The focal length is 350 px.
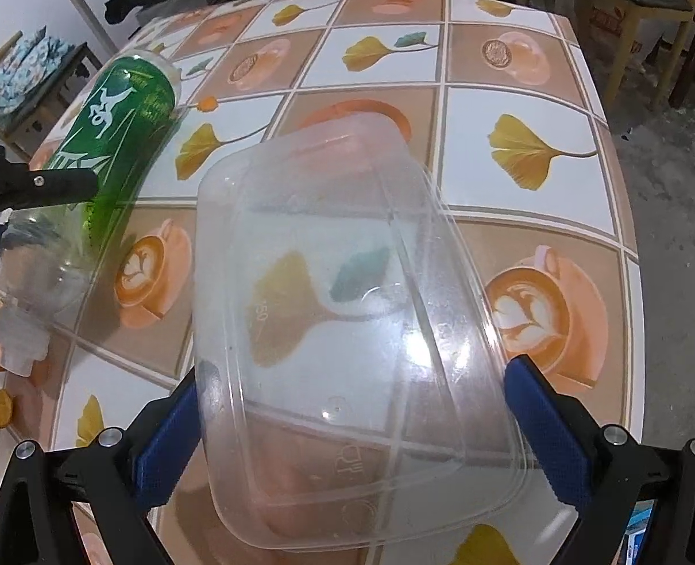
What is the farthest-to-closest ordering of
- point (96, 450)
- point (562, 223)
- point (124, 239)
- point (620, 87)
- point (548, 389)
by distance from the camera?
1. point (620, 87)
2. point (124, 239)
3. point (562, 223)
4. point (548, 389)
5. point (96, 450)

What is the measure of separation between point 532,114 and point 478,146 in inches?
1.77

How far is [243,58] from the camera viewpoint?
0.846 feet

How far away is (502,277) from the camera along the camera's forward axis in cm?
13.2

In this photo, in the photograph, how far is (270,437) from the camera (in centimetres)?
12.9

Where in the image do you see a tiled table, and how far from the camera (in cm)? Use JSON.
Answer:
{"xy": [531, 58], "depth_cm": 18.4}

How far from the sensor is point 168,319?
164mm

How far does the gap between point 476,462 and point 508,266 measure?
0.077m

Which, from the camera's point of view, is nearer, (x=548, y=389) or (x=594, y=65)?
(x=548, y=389)

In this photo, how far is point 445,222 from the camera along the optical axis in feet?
0.484

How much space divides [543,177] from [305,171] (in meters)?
0.117

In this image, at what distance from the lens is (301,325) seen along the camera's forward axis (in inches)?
5.73

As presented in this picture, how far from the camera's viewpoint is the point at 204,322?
154mm

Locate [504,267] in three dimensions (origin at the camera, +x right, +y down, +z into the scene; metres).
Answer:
(0.063, -0.006, 0.133)

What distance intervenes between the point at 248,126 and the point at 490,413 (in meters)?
0.212

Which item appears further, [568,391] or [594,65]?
[594,65]

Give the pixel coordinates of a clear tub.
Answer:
(352, 346)

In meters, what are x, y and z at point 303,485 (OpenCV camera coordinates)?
(-0.017, 0.078, 0.119)

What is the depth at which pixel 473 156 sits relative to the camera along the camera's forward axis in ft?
0.521
